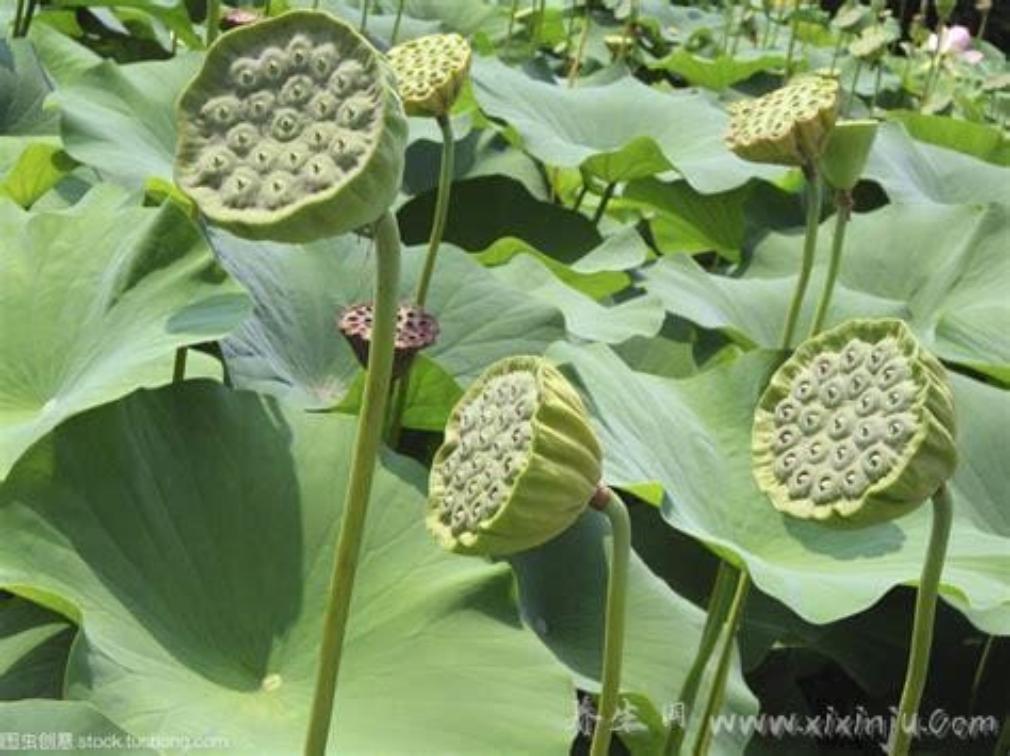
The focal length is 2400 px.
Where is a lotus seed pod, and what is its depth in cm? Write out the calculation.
Location: (290, 130)
Edges: (192, 199), (386, 67)
Size in the image = √((386 − 192)² + (199 − 67)²) = 235 px
Actual size ≈ 10.9 cm
Distance = focal length × actual size / size in the image = 2400 × 10.9 / 235 = 111.3 cm
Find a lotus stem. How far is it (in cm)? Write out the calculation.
Location: (429, 265)
Edges: (391, 444), (450, 120)
Size in the image = √((450 − 391)² + (444 − 120)²) = 329 px
Actual size ≈ 23.2 cm
Distance = focal length × actual size / size in the image = 2400 × 23.2 / 329 = 169.2 cm
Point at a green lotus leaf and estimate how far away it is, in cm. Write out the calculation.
Location: (339, 282)
Edges: (246, 320), (561, 320)
Size in the image = 561 − 246 = 315 px
Actual size ≈ 23.4 cm
Distance = focal length × actual size / size in the image = 2400 × 23.4 / 315 = 178.3 cm
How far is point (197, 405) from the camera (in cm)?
152.3
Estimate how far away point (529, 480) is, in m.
1.12
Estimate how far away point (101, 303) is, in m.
1.55
